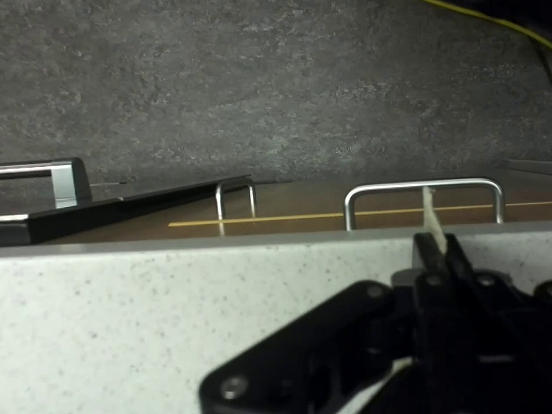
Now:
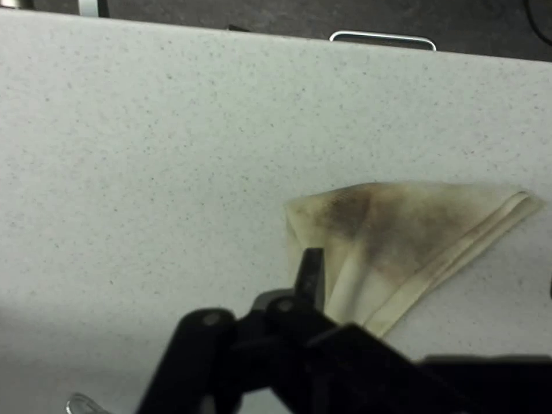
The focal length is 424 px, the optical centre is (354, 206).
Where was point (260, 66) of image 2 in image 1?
[231, 298]
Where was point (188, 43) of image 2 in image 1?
[113, 277]
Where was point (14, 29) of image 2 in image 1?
out of view
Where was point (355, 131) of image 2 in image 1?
hidden
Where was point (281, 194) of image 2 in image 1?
out of view
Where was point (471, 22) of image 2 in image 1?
[497, 111]
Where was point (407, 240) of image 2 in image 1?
out of view
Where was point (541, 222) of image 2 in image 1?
out of view
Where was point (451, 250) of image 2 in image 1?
out of view
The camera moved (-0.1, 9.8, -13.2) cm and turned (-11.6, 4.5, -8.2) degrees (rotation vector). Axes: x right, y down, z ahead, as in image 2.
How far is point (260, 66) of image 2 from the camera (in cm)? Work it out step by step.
Match in image 1: (231, 298)
Lens distortion: small
Corrected for the turn = (231, 298) rotated by (11.6, -4.5, 8.2) degrees = (191, 191)
Disparity in y = 191 - 66 = 125 px
Pixels from centre = 191 - 206 = -15 px
Depth = (focal length · move down - pixels from centre · move ahead) / disparity = (424 · 9.8 - (-15) · (-13.2)) / 125 = (4155.2 - 198) / 125 = 3957.2 / 125 = 31.7 cm
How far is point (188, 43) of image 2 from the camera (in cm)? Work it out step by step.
Match in image 1: (113, 277)
Lens distortion: small
Corrected for the turn = (113, 277) rotated by (11.6, -4.5, 8.2) degrees = (66, 153)
Disparity in x = 66 - 188 = -122 px
Pixels from centre = 66 - 354 = -288 px
Depth = (focal length · move right - pixels from centre · move ahead) / disparity = (424 · (-0.1) - (-288) · (-13.2)) / (-122) = (-42.4 - 3801.6) / (-122) = -3844 / (-122) = 31.5 cm
